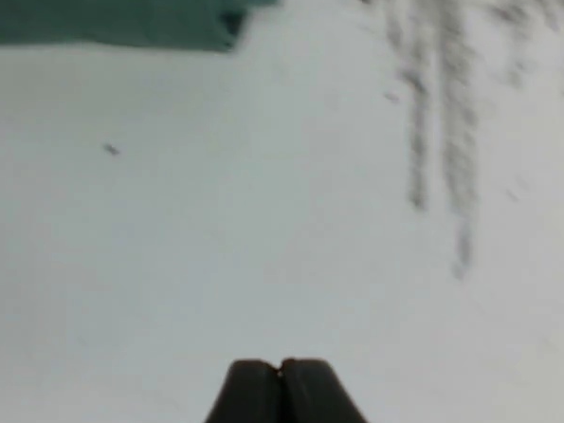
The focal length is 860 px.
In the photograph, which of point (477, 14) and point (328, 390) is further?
point (477, 14)

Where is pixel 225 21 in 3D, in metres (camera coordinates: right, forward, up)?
(-0.017, 0.259, 0.057)

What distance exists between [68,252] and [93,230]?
12 millimetres

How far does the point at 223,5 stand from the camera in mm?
246

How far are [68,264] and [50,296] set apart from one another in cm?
1.3

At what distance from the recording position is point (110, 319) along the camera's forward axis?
11.21 inches

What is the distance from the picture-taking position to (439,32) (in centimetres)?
26.1

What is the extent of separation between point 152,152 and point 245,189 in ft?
0.111

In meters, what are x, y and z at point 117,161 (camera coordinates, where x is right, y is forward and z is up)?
(-0.055, 0.284, 0.017)

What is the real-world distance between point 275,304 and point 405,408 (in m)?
0.051

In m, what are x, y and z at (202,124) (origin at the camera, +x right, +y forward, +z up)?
(-0.026, 0.278, 0.028)

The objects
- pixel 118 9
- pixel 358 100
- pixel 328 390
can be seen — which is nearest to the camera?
pixel 328 390

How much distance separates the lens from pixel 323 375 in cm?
10.8

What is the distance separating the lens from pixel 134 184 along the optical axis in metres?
0.283

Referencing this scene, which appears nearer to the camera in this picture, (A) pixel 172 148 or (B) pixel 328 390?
(B) pixel 328 390

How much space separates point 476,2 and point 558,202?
0.064 metres

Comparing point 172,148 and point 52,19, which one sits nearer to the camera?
point 52,19

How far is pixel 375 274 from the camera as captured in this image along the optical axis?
266mm

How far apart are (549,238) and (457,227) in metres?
0.026

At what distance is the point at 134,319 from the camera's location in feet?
0.928

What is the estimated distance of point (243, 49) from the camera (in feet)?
0.898

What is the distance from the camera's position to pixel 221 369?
277 millimetres

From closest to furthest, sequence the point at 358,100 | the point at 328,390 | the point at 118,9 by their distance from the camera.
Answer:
the point at 328,390
the point at 118,9
the point at 358,100
